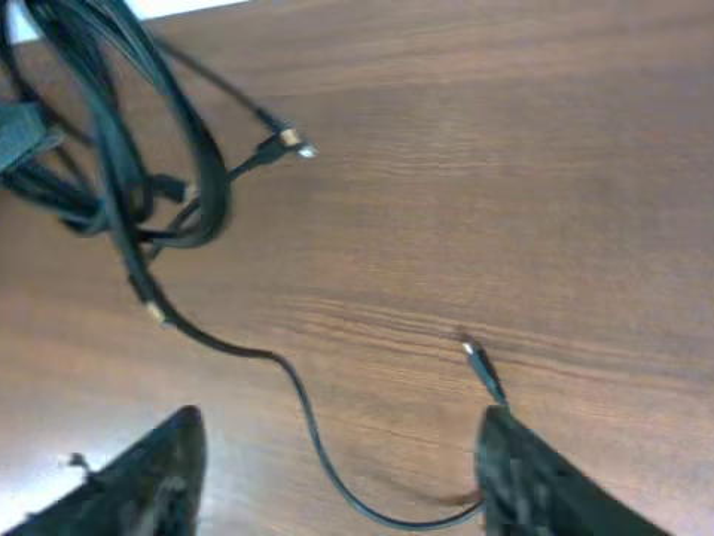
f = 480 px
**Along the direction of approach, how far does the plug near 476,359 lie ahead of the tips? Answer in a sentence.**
Along where the gripper points, the separation between its tips and the plug near 476,359 is 26.1 cm.

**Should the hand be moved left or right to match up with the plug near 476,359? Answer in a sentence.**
In this image, the plug near 476,359 sits on the gripper's right.

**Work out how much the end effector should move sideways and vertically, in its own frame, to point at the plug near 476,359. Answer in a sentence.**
The alignment correction needed for the plug near 476,359 in the gripper's own frame is 11.2 cm to the right and 16.6 cm down.

